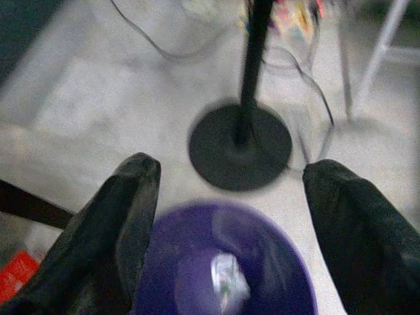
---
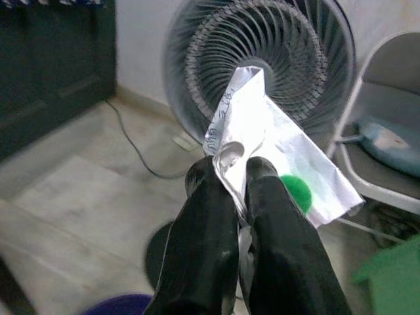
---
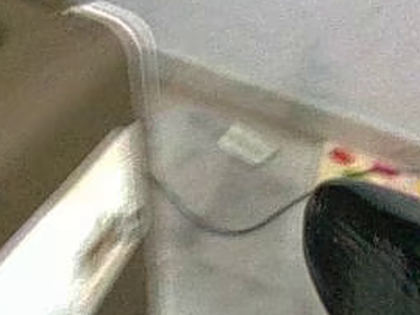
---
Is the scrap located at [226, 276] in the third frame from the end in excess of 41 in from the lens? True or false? false
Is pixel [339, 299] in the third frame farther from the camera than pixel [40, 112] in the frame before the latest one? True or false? false
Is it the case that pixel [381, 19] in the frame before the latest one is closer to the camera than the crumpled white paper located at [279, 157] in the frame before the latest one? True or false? false
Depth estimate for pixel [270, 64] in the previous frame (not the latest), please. 14.5 in
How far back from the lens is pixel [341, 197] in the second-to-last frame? 4.4 in
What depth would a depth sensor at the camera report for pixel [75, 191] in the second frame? 37.4 in
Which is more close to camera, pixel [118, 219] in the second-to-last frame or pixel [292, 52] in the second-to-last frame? pixel [292, 52] in the second-to-last frame
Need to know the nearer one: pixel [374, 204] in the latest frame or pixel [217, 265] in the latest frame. pixel [374, 204] in the latest frame
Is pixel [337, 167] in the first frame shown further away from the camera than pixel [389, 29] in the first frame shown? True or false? false
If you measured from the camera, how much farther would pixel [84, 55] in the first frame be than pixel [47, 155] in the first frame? 4.7 in
